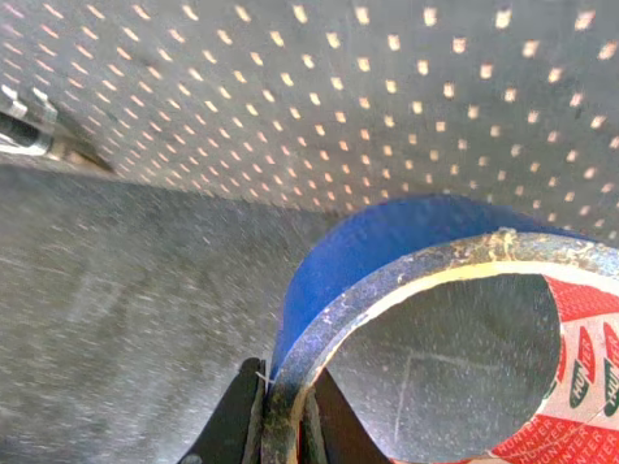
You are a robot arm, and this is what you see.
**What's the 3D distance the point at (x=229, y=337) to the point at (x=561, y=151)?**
0.241 m.

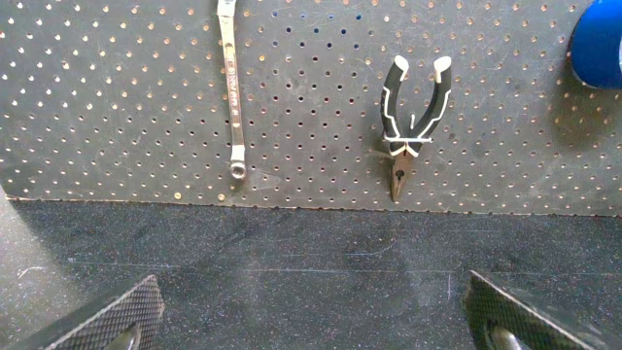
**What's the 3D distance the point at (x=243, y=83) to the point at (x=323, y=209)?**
0.170 m.

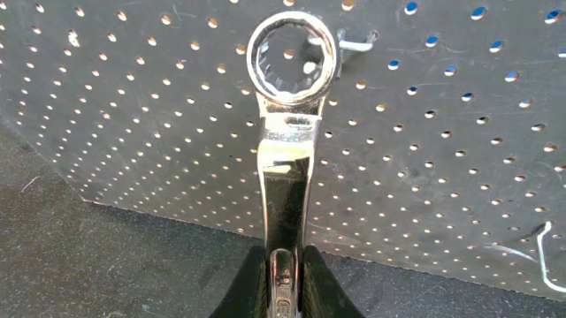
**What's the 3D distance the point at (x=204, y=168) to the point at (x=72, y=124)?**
0.117 m.

